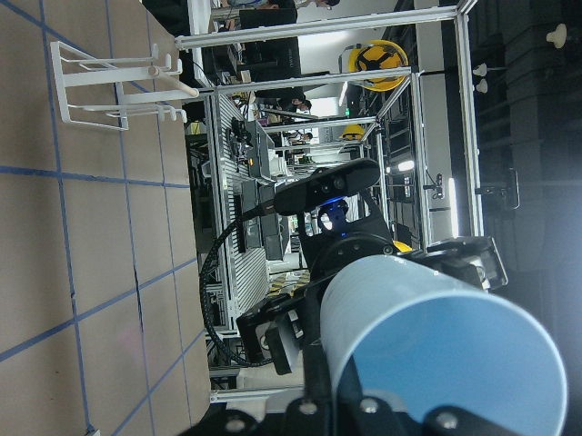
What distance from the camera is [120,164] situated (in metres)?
0.908

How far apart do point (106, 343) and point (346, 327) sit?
771 mm

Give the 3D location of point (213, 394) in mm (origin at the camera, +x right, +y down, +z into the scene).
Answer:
(-278, 608, 1463)

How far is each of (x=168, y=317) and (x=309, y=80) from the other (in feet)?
4.101

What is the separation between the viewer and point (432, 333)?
7.68 inches

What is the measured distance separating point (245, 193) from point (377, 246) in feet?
6.081

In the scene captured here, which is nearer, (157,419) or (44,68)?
(44,68)

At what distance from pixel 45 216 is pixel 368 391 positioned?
62.5 centimetres

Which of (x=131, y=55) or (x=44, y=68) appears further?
(x=131, y=55)

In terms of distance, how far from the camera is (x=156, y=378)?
3.284 feet

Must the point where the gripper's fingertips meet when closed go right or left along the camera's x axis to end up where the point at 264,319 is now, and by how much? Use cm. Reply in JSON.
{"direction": "left", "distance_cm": 3.0}

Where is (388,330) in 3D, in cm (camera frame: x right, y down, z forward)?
(4.6, 5.4, 20.6)

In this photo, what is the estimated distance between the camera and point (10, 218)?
0.567 metres

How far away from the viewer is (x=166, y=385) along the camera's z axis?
1061 millimetres

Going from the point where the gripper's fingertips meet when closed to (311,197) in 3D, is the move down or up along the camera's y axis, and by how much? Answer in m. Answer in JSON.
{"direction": "up", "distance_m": 0.074}

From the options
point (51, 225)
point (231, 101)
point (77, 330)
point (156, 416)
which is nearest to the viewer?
point (51, 225)

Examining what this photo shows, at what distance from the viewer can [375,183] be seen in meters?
0.323

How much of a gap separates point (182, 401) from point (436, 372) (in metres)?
1.128

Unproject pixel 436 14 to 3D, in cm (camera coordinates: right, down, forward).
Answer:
(44.5, -63.7, 130.7)

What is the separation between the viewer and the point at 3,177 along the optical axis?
559mm

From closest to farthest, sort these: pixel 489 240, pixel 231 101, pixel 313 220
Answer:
pixel 489 240
pixel 313 220
pixel 231 101

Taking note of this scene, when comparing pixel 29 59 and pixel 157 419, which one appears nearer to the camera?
pixel 29 59

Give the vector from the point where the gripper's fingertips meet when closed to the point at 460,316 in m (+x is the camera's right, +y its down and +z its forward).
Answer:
(0.057, -0.017, 0.016)

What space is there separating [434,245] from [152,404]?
90.8 centimetres

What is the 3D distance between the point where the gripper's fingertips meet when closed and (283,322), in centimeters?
8.4

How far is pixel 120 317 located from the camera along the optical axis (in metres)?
0.852

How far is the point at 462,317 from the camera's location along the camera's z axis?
17.6cm
